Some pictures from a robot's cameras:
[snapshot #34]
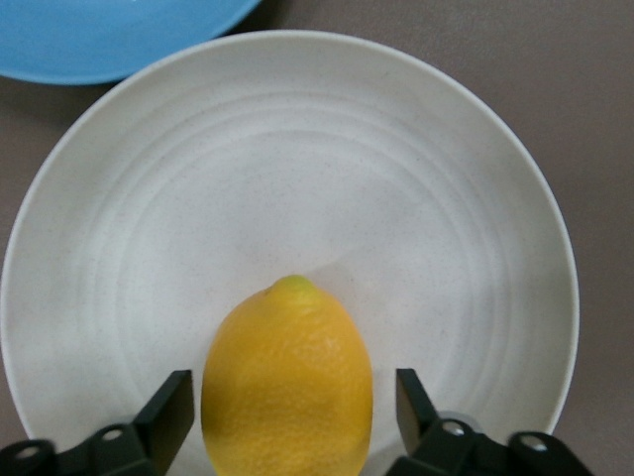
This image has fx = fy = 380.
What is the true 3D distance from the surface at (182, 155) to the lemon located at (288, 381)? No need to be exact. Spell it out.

four inches

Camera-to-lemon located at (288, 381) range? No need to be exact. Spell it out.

five inches

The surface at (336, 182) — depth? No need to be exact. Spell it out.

seven inches

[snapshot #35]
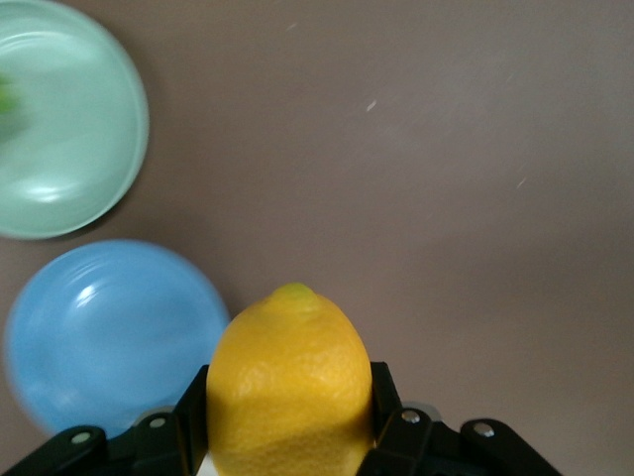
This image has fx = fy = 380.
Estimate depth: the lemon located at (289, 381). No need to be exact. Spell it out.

five inches

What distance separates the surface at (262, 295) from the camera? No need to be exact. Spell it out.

fourteen inches

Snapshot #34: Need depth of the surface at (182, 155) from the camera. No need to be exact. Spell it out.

six inches

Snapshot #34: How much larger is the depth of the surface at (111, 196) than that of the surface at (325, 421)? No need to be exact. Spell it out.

one inch

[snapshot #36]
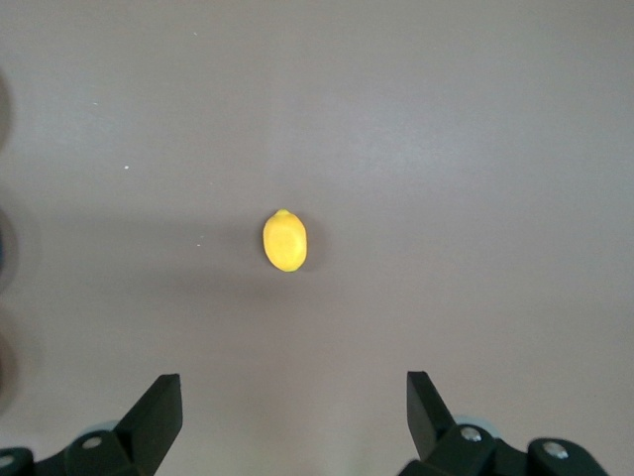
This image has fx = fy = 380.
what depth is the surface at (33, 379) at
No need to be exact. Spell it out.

twenty-five inches

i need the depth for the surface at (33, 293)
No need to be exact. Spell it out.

twenty-four inches

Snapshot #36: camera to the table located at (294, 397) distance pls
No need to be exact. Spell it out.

twenty-five inches

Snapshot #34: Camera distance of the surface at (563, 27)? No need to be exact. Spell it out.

seven inches

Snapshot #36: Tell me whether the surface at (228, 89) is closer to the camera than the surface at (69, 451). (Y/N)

N

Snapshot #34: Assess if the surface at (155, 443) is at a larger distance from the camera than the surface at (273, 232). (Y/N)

N

